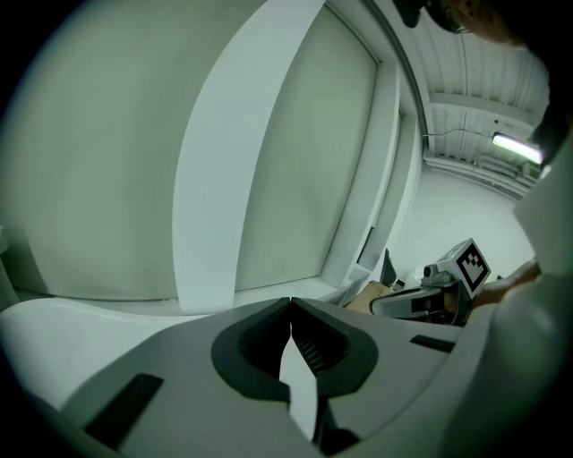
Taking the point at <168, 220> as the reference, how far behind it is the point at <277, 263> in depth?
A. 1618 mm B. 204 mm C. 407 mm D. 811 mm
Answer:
C. 407 mm
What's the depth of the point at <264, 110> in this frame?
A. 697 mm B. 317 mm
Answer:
B. 317 mm
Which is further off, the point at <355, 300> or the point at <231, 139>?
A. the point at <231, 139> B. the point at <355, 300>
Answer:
B. the point at <355, 300>
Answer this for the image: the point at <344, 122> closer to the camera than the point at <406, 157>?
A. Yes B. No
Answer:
A. Yes
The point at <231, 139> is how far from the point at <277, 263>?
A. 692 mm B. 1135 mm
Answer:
A. 692 mm
